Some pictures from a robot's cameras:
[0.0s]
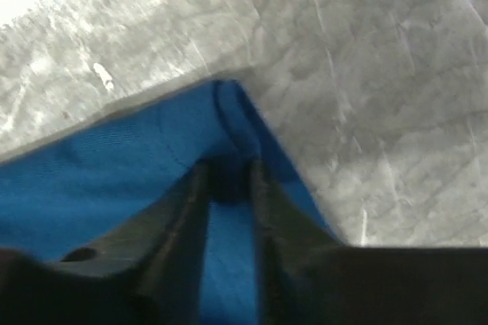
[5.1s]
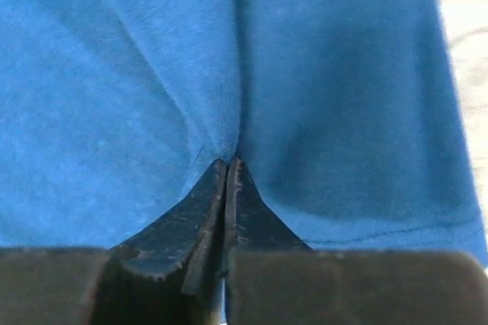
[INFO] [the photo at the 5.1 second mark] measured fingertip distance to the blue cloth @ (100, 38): 0.06 m.
